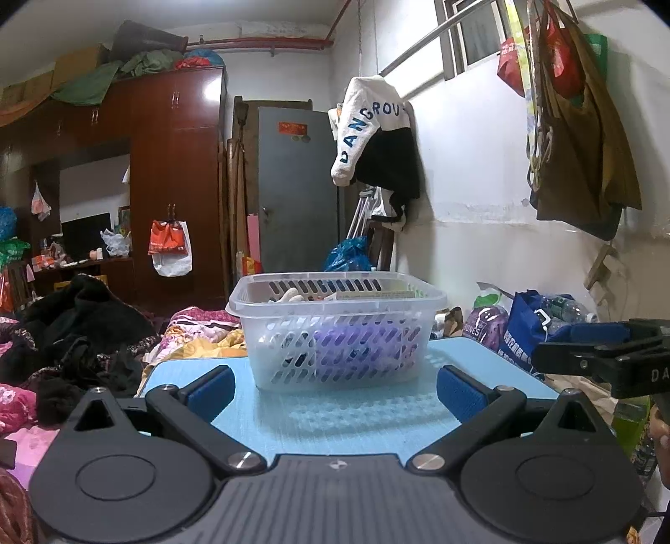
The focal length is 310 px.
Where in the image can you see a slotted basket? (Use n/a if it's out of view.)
(335, 331)
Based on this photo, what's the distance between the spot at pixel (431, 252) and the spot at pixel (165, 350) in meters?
Roughly 1.29m in a straight line.
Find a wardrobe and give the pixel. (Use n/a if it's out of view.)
(176, 168)
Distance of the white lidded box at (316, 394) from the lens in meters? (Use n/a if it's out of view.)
n/a
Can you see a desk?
yes
